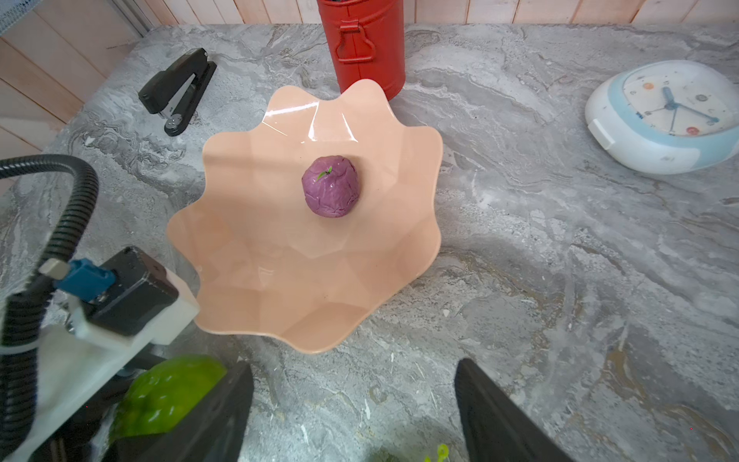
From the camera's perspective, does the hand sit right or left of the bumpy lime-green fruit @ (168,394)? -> Right.
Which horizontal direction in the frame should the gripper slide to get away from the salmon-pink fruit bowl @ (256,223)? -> Right.
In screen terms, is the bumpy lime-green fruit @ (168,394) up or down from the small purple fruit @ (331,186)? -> Down.
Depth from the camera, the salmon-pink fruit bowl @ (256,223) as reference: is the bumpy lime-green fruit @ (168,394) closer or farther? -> Closer.
